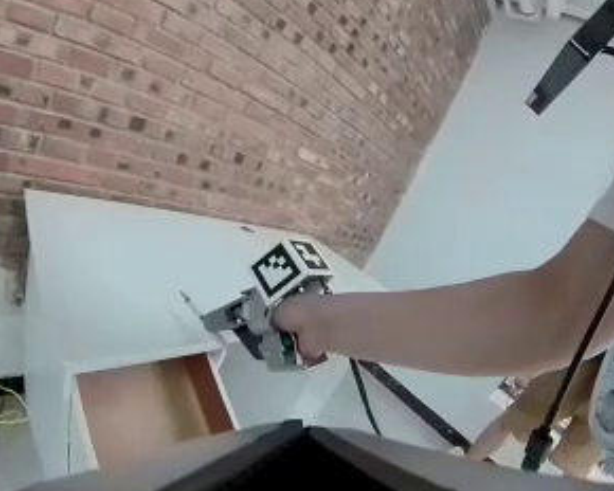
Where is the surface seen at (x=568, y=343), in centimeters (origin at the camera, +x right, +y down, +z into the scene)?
(22.4, 8.0, 22.2)

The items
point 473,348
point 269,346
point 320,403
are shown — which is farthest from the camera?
point 320,403

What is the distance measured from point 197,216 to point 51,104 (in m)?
0.58

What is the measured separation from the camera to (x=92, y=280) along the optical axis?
0.50 metres

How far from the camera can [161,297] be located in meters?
0.57

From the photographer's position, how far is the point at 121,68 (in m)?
0.73

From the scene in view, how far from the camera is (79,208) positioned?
723 millimetres

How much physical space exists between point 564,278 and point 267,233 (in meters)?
1.14

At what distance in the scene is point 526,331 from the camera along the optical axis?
237 mm

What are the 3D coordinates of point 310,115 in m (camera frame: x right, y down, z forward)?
(0.014, -0.522, 1.240)

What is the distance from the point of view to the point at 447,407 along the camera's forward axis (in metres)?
1.80

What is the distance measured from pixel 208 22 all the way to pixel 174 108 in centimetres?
27.4

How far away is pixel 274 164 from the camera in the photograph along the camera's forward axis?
4.087 ft

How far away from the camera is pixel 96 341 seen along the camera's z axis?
1.261 ft

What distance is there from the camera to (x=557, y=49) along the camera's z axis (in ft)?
5.00

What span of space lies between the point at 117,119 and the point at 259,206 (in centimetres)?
64.0

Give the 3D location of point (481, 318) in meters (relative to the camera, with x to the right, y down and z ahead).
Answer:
(0.154, 0.062, 0.257)

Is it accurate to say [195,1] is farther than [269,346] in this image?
Yes

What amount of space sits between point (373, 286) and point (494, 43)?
72.43 inches

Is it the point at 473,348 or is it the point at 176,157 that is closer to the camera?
the point at 473,348

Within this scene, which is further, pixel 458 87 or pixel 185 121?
pixel 458 87

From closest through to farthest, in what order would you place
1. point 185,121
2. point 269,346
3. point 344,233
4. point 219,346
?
point 269,346, point 219,346, point 185,121, point 344,233

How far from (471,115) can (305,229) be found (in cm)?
132.2
